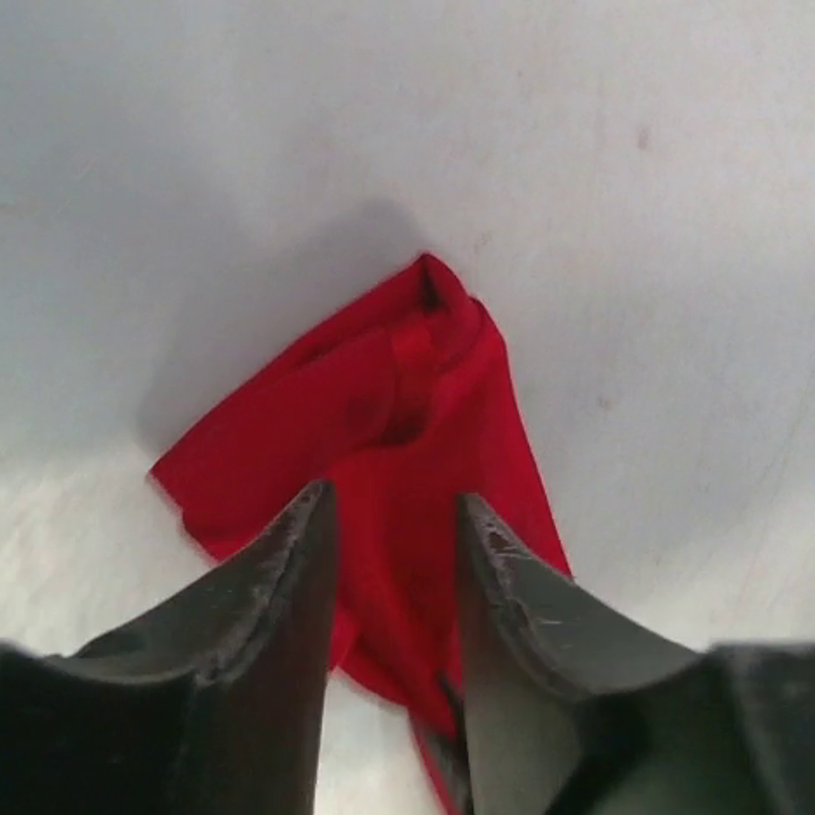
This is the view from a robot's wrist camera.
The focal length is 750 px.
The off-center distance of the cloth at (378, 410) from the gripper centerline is 0.2 centimetres left.
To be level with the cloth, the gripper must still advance 2.3 centimetres.
